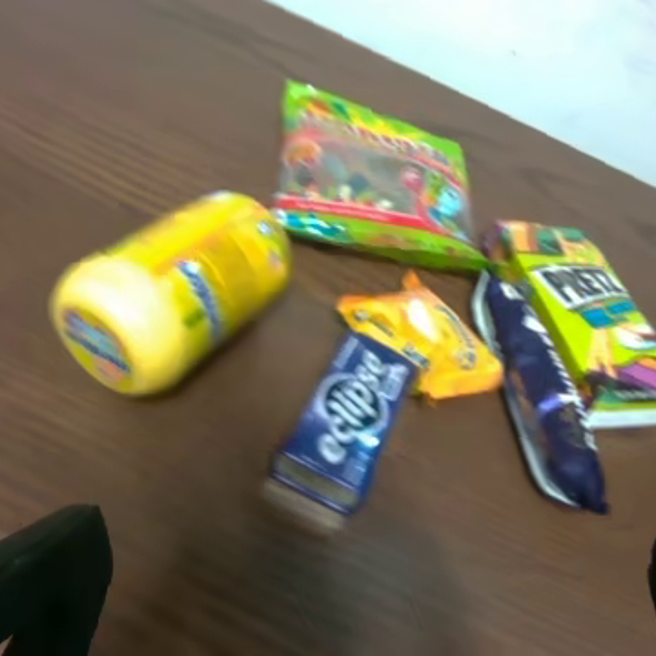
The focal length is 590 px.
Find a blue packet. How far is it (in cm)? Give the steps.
Pixel: (543, 399)
Edge pixels: (500, 281), (582, 508)
Span in the image = √((582 - 500)² + (508 - 281)²) = 241 px
Actual span ≈ 13.2 cm
Distance from the camera = focal length × actual span / span in the image = 590 × 13.2 / 241 = 32.3 cm
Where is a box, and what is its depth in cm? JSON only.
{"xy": [620, 363], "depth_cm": 32.4}
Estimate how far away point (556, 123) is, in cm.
60.5
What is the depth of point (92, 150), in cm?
33.8
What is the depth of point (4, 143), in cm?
31.7
